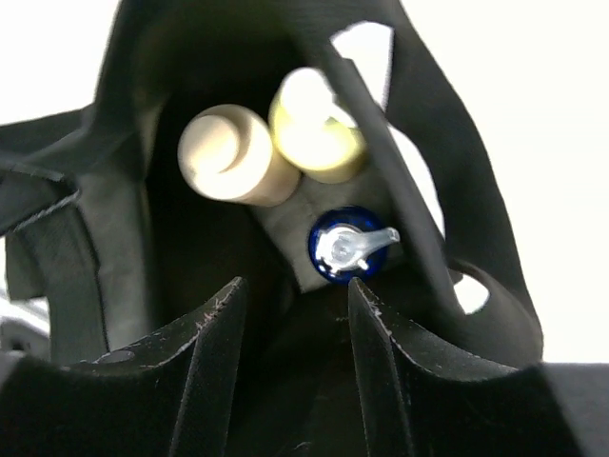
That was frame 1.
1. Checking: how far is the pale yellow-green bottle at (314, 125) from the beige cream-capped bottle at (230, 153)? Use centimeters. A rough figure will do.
About 6 centimetres.
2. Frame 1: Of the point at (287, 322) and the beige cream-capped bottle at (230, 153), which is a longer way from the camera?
The point at (287, 322).
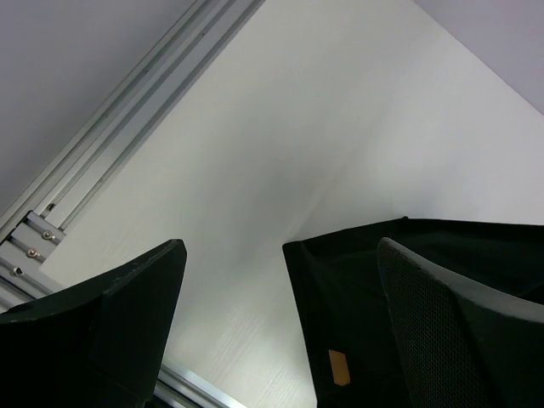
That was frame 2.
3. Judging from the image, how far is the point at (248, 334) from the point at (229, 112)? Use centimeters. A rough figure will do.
About 33 centimetres.
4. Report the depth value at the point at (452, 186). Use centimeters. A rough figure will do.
About 56 centimetres.
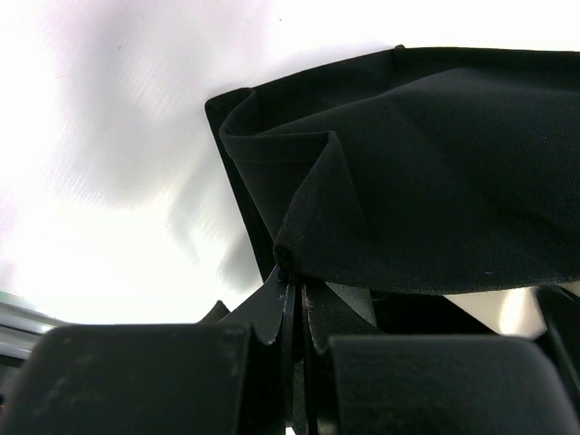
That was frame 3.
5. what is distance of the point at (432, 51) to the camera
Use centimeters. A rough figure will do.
About 32 centimetres.
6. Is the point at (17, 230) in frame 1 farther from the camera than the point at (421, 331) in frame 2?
Yes.
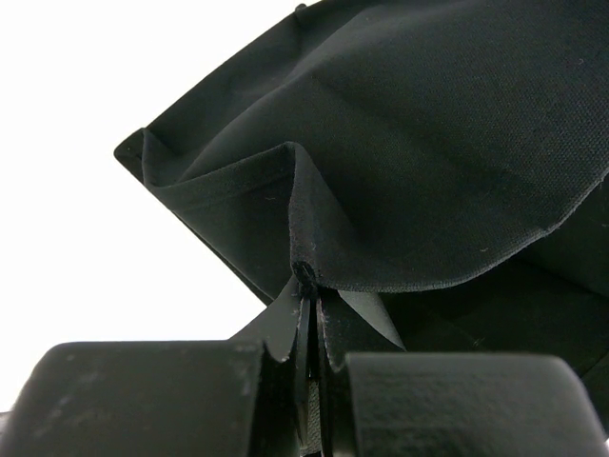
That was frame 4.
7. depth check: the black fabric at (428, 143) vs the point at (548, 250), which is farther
The point at (548, 250).
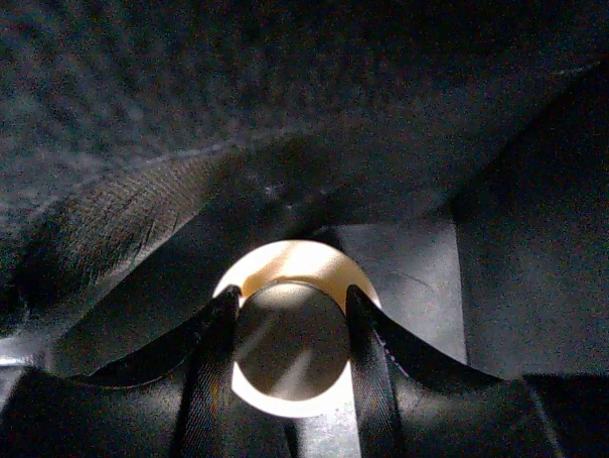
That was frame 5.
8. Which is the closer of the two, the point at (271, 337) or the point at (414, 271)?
The point at (271, 337).
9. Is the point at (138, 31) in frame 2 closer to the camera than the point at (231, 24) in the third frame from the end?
No.
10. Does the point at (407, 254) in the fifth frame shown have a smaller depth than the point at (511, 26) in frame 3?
Yes.
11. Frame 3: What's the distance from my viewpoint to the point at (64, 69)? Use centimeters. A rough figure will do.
About 24 centimetres.
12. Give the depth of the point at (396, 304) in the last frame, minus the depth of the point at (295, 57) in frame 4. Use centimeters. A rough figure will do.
-4 centimetres.
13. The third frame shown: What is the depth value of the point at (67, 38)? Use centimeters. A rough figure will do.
About 23 centimetres.
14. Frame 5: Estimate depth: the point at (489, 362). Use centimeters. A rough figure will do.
About 23 centimetres.
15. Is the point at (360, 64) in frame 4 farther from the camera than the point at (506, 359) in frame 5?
No.
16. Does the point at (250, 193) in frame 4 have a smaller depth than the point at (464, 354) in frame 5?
Yes.
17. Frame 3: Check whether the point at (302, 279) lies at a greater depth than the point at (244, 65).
No.
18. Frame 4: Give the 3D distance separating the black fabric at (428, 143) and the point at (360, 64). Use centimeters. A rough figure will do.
About 6 centimetres.
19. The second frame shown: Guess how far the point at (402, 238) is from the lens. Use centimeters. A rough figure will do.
About 49 centimetres.
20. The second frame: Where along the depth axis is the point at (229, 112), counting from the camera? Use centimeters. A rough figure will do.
About 50 centimetres.
